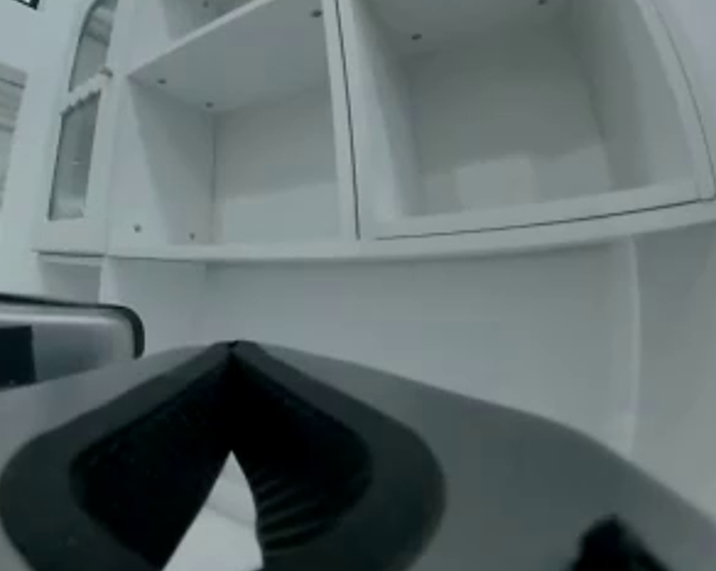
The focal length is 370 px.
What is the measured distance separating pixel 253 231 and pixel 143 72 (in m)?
0.355

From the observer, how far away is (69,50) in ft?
1.798

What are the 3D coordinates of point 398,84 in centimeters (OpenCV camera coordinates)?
(6.7, -26.0, 46.1)

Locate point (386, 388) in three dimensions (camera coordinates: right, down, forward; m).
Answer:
(0.007, 0.025, 0.095)

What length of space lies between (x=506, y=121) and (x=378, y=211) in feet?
0.950

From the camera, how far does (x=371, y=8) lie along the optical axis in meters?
0.387

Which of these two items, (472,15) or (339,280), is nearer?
(472,15)

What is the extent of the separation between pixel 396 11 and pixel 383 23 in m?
0.026

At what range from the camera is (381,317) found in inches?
23.04

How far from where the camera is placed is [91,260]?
524 mm

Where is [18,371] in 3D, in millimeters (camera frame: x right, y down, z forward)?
(-101, 36, 89)

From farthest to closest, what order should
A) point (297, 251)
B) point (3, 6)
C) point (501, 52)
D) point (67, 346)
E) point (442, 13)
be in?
point (3, 6), point (501, 52), point (442, 13), point (297, 251), point (67, 346)

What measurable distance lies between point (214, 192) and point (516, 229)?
588 mm

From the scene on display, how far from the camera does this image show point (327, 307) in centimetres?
61.5

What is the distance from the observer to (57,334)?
0.316ft

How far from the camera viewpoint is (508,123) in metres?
0.501

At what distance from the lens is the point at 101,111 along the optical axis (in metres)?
0.476

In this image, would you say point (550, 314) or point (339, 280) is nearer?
point (550, 314)

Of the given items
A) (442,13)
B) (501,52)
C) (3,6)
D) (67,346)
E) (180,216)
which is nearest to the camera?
(67,346)

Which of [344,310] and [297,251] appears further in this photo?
[344,310]

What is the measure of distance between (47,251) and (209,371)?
2.341 feet

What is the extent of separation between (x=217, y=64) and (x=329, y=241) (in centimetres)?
39.0

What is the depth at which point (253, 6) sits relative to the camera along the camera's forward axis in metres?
0.369
